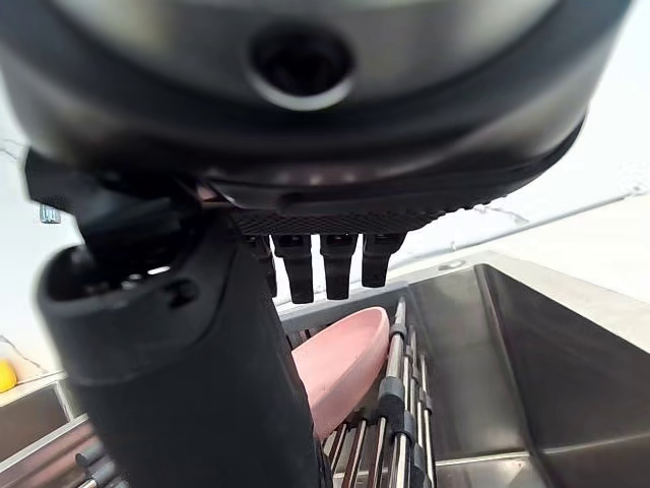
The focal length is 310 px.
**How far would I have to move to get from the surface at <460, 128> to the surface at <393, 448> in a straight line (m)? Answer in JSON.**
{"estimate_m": 0.14}

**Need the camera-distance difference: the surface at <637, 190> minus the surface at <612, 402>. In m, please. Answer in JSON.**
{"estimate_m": 0.21}

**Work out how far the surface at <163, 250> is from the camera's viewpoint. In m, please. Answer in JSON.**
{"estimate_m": 0.06}

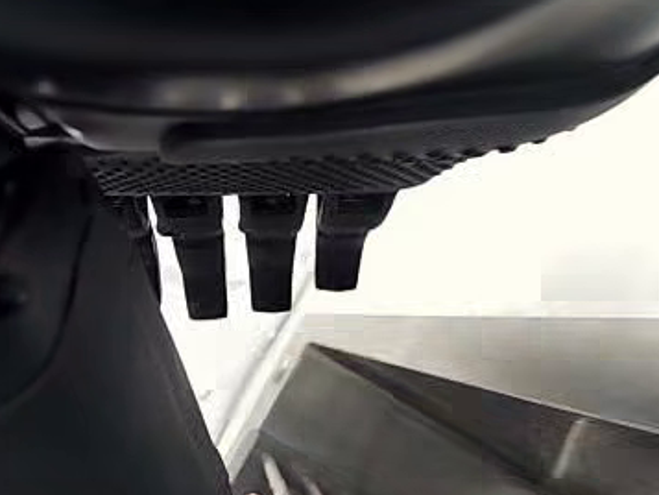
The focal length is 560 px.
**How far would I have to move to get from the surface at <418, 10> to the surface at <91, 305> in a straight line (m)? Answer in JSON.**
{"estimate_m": 0.04}

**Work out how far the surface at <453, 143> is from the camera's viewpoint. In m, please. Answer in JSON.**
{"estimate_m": 0.07}

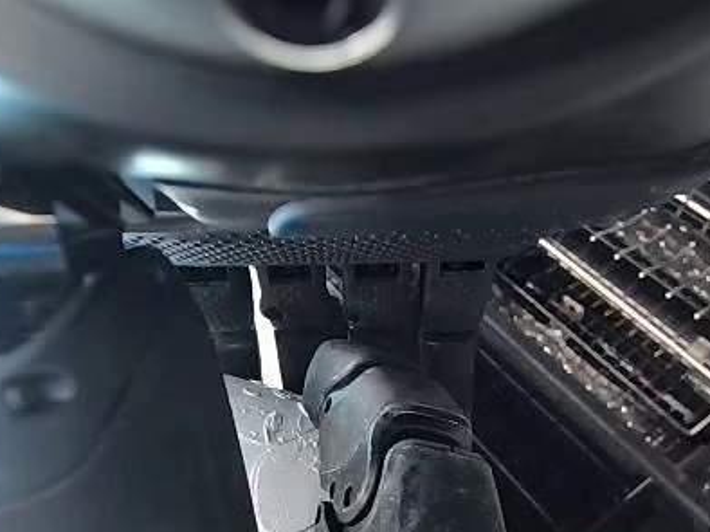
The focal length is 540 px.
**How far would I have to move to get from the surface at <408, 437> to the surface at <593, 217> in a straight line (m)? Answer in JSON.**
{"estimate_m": 0.04}

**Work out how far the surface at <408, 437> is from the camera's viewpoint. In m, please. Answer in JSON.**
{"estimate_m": 0.08}

